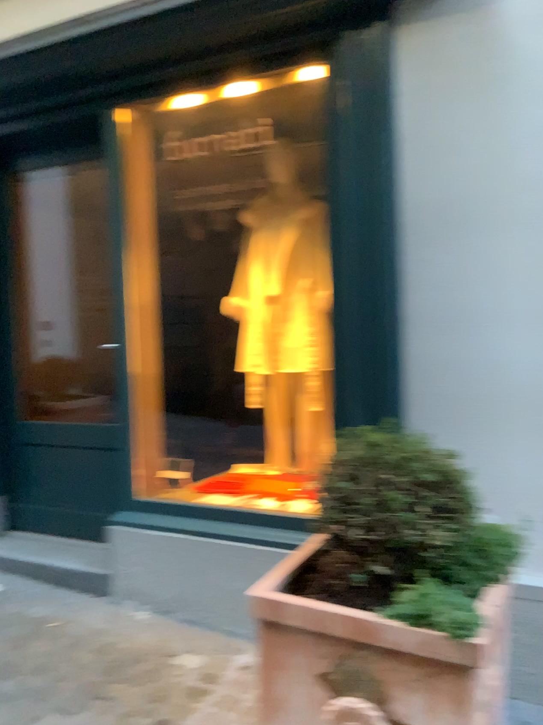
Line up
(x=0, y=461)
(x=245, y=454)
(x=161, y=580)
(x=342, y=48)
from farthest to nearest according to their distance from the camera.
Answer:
1. (x=0, y=461)
2. (x=245, y=454)
3. (x=161, y=580)
4. (x=342, y=48)

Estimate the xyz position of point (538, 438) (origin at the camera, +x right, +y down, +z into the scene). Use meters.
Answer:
(0.86, 0.24, 2.21)

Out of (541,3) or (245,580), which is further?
(245,580)

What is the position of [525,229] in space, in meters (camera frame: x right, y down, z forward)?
(0.81, -0.42, 2.19)

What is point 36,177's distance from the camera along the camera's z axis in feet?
11.7

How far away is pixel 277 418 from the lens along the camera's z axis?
3.14m

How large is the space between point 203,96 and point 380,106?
0.84m

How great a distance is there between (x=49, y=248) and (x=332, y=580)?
8.18 feet

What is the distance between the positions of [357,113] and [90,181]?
4.03ft

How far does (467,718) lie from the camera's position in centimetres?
155

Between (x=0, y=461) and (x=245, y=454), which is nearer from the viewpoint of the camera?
(x=245, y=454)

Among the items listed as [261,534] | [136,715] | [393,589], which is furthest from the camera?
[261,534]

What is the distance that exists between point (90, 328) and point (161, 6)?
1271 mm

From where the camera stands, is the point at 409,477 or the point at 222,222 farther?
the point at 222,222

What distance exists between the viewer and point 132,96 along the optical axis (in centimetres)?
284

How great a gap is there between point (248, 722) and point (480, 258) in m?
1.56

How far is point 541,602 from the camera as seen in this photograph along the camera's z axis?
207 cm

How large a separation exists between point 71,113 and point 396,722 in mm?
2575

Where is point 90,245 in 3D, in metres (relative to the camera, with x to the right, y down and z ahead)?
(-0.76, -0.49, 2.90)

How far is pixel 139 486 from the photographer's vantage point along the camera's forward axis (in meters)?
3.01

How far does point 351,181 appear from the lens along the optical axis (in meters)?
2.35

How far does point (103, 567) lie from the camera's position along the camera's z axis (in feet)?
9.76

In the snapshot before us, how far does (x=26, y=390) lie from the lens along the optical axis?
3.55 metres
